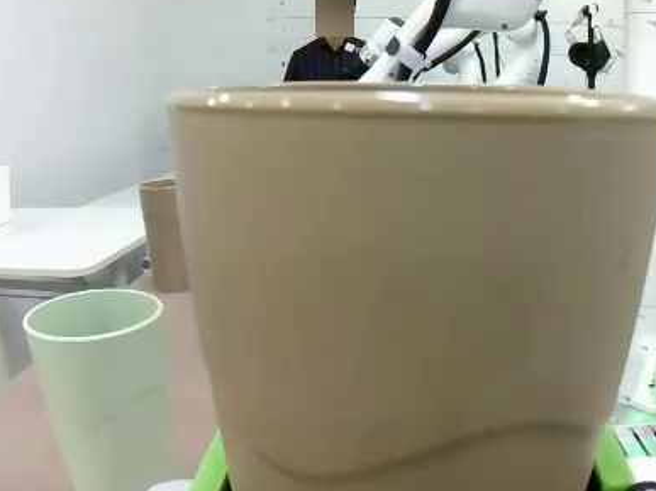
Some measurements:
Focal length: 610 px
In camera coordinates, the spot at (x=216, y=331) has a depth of 81 mm.
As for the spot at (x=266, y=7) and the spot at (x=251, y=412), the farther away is the spot at (x=266, y=7).
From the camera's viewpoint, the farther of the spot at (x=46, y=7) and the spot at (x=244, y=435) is the spot at (x=46, y=7).
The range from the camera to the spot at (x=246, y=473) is 89 mm.
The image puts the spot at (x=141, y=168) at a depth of 3076 mm.
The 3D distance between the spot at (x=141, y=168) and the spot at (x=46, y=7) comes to 1145 mm.
